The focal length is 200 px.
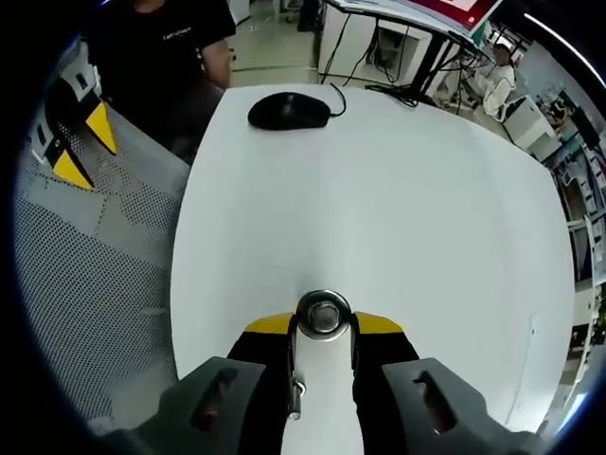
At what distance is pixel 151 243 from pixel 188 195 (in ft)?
0.249

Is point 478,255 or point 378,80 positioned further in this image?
point 378,80

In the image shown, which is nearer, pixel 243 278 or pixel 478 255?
pixel 243 278

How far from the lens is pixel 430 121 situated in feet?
0.939

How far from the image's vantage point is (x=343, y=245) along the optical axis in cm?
19.9

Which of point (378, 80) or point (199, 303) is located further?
point (378, 80)

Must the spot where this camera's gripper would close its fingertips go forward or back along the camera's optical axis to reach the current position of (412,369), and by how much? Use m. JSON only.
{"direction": "back", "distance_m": 0.080}

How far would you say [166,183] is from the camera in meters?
0.196

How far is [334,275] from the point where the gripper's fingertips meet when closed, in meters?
0.062

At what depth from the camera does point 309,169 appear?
22.7 cm

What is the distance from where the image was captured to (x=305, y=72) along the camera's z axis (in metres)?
1.573

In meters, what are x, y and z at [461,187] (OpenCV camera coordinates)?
(0.223, -0.059, 0.242)

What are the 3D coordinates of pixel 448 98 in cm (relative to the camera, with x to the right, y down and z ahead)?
(141.4, -136.0, 144.4)

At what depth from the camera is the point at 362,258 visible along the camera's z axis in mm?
196

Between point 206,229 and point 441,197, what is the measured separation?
11.57 inches

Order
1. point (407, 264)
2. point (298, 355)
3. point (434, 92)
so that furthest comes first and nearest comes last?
point (434, 92), point (407, 264), point (298, 355)

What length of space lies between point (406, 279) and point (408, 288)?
0.011 meters

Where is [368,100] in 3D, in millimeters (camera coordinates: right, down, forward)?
(91, -214, 285)

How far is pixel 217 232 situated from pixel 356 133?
21.9cm

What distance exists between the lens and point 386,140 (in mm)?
254

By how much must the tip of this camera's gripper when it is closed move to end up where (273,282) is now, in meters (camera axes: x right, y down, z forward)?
(-0.051, -0.002, 0.055)

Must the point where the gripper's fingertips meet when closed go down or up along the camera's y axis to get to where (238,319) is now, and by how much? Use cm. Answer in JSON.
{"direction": "down", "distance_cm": 3.5}

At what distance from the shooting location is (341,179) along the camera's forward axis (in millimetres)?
225

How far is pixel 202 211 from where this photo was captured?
0.201 meters

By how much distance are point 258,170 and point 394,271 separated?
0.189 metres

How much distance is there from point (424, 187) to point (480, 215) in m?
0.114

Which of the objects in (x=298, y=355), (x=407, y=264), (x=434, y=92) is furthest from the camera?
(x=434, y=92)
